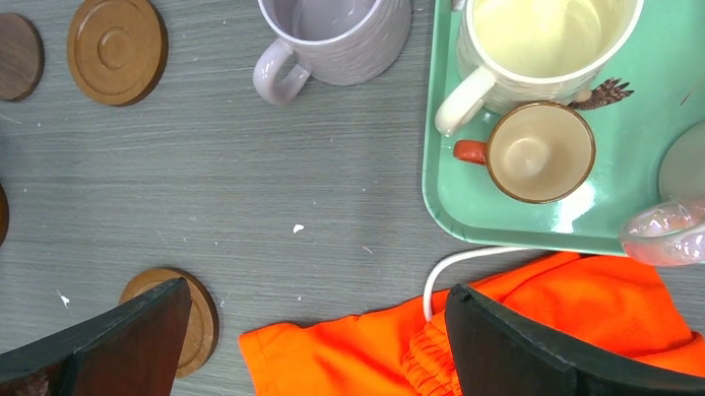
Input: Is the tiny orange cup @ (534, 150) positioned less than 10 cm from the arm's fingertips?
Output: No.
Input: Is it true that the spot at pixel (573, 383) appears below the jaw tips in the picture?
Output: Yes.
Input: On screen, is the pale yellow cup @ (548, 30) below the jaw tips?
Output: No.
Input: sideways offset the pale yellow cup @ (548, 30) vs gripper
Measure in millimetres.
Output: From here, 167 mm right.
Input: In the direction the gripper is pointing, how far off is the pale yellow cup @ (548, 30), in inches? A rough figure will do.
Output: Around 9 in to go.
